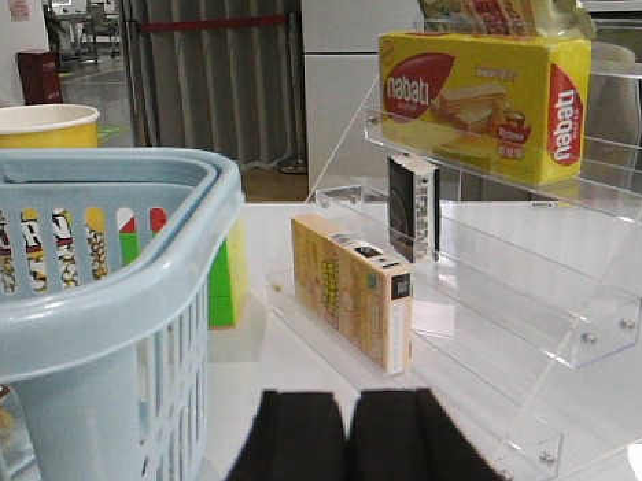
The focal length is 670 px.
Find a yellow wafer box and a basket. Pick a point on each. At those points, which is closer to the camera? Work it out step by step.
Yellow wafer box: pixel (493, 103), depth ≈ 47.1 cm
Basket: pixel (54, 266), depth ≈ 41.4 cm
Depths: 41.4 < 47.1
Closer to the camera: basket
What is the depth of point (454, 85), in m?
0.50
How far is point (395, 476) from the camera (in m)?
0.09
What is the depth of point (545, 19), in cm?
47.4
